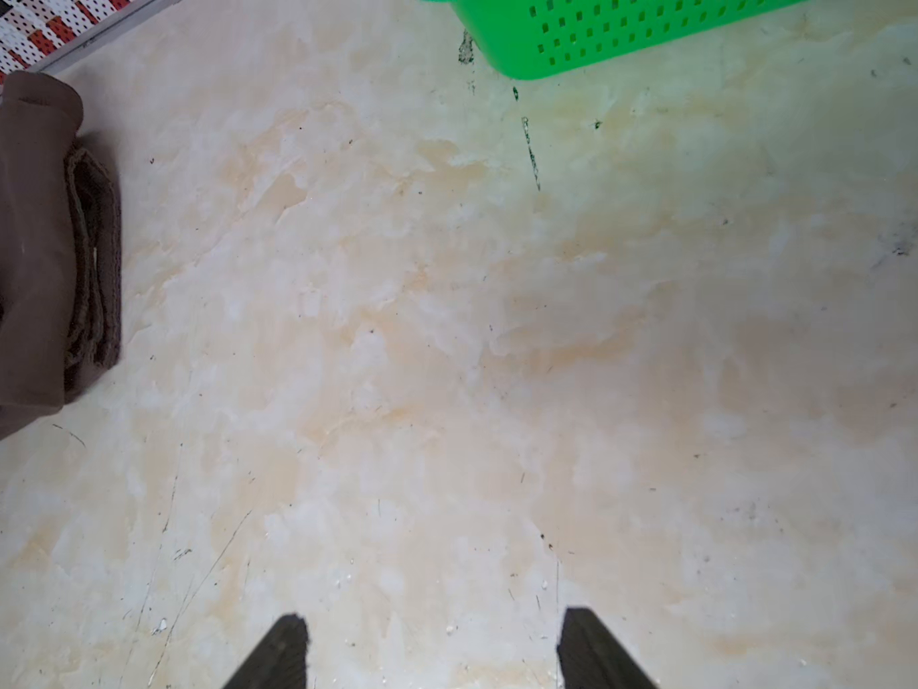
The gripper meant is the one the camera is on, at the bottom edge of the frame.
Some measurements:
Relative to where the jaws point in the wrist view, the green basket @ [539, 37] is 13 centimeters up.
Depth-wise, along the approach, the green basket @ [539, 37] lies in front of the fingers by 20 centimeters.
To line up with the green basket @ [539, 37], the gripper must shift right.
